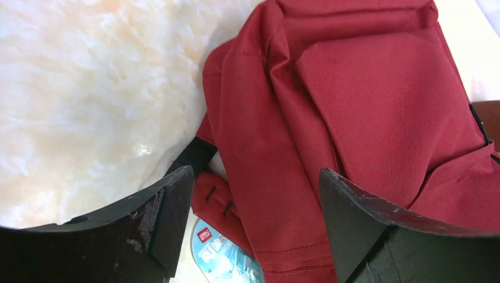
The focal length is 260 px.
Query: From the viewpoint of someone looking out from the camera, is the red fabric seen at (335, 95) on their left or right?
Result: right
Query: Is there more horizontal room between the red fabric seen at (335, 95) and the right edge of the photo than between it and the left edge?
Result: no
